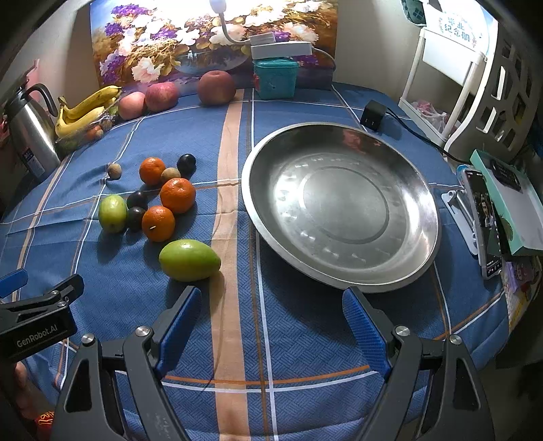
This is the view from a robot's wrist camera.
Q: Nearer to camera: the lone kiwi at (x=114, y=171), or the cloth at (x=238, y=322)?
A: The cloth
Q: I want to know how far the pan at (x=339, y=207) is from the camera. A rough figure will do.
A: 9 inches
Q: what depth is the mango at (x=189, y=260) at
A rough figure will do.
A: 6 inches
Q: What is the depth value of pixel (x=126, y=155)? A rough figure will do.
A: 11 inches
